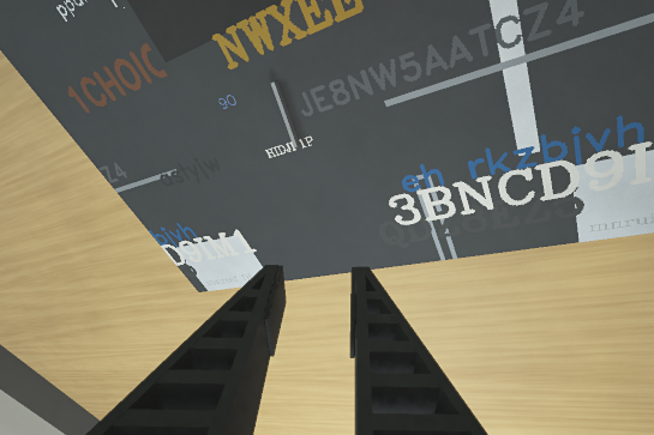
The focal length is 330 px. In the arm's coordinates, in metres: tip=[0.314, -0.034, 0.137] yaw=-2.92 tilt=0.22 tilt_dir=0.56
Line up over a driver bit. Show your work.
Driver bit: at (285, 113)
Where the gripper would land: (366, 158)
Error right in the image: about -0.045 m
Error up in the image: about 0.023 m
Image right, in the arm's axes = (cos(yaw), sin(yaw)) = (cos(-2.92), sin(-2.92)) = (-0.976, -0.220)
Image up, in the arm's axes = (-sin(yaw), cos(yaw)) = (0.220, -0.976)
Move = error right * image right + error up * image up = -0.045 * (-0.976, -0.220) + 0.023 * (0.220, -0.976) = (0.049, -0.013) m
Goal = tip + move = (0.314, -0.034) + (0.049, -0.013) = (0.363, -0.047) m
Length of the move = sqrt(0.049^2 + (-0.013)^2) = 0.051 m
Lined up already (within 0.02 m)? 0.051 >= 0.02, so no
